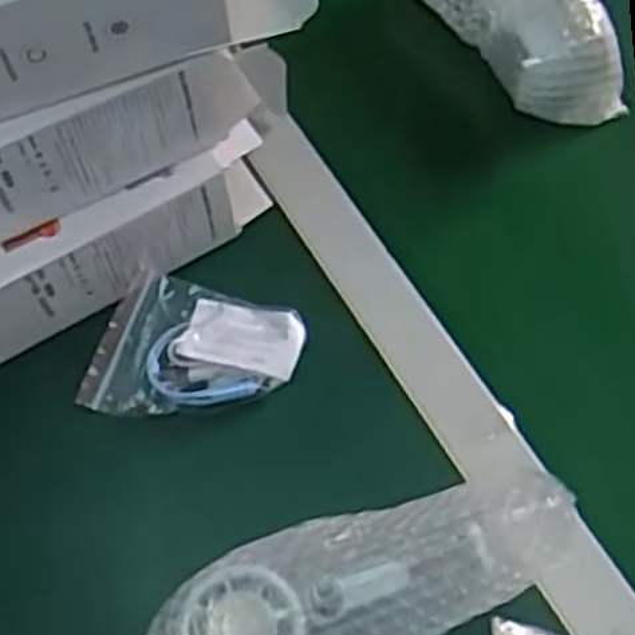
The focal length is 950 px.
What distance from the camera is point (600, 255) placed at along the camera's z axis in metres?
0.629

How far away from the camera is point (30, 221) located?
0.517 m

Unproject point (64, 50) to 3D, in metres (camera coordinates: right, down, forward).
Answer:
(-0.117, -0.123, 0.435)

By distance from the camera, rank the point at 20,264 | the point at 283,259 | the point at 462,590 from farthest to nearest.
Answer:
1. the point at 283,259
2. the point at 20,264
3. the point at 462,590

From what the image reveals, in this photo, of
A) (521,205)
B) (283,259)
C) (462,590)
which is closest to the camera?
(462,590)

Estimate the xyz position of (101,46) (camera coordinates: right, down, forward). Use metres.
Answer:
(-0.101, -0.127, 0.441)

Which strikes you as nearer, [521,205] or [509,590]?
[509,590]

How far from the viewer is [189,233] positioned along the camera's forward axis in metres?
0.565

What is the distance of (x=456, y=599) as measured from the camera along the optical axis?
0.440m

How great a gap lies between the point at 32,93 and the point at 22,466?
0.708 feet

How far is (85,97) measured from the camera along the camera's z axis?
46.5cm

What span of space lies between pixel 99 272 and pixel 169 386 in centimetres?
7.6

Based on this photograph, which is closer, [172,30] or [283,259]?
[172,30]

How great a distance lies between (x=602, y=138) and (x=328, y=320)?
0.231 meters

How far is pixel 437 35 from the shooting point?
662mm

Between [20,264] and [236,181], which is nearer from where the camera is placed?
[20,264]

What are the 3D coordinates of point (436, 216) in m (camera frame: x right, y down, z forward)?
(0.087, -0.074, 0.693)

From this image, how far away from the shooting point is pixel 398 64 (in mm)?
688

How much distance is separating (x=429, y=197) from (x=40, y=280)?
29.7cm

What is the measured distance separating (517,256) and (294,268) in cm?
17.3

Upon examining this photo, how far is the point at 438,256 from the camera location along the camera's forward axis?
0.690 metres

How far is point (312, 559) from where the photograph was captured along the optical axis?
43.7cm

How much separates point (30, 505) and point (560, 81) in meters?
0.408
